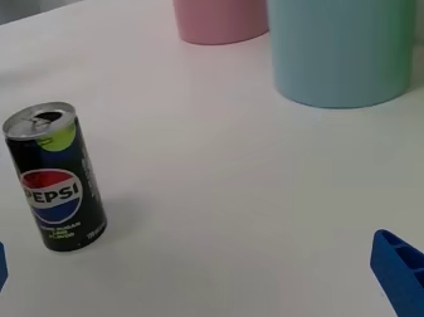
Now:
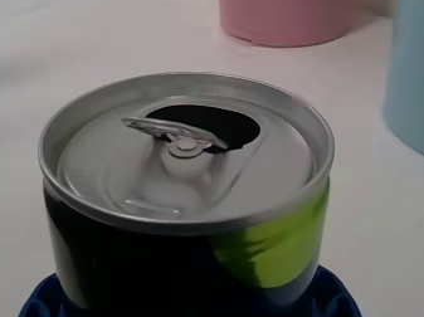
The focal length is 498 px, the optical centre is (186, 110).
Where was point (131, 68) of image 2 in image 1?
[110, 66]
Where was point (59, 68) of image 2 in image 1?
[60, 70]
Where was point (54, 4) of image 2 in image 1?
[54, 27]
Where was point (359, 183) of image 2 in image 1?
[244, 118]
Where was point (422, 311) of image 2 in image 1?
[258, 171]
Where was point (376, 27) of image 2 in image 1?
hidden
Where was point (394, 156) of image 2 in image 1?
[270, 103]
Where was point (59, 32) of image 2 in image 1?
[59, 46]
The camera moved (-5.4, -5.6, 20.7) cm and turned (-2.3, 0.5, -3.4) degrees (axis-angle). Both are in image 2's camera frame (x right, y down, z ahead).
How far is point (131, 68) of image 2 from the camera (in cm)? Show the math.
Match in image 1: (110, 66)
Lens distortion: small
Corrected for the turn = (110, 66) rotated by (2.3, -0.5, 3.4) degrees = (109, 41)
Parallax in y = 41 - 68 = -27 px
Pixels from centre = 41 - 110 = -69 px
Depth = (focal length * move down - pixels from centre * move ahead) / parallax = (498 * (-5.6) - (-69) * 20.7) / (-27) = (-2788.8 - (-1428.3)) / (-27) = -1360.5 / (-27) = 50.4 cm
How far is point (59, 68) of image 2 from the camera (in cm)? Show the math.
Match in image 1: (60, 70)
Lens distortion: small
Corrected for the turn = (60, 70) rotated by (2.3, -0.5, 3.4) degrees = (58, 42)
Parallax in y = 42 - 68 = -26 px
Pixels from centre = 42 - 110 = -68 px
Depth = (focal length * move down - pixels from centre * move ahead) / parallax = (498 * (-5.6) - (-68) * 20.7) / (-26) = (-2788.8 - (-1407.6)) / (-26) = -1381.2 / (-26) = 53.1 cm
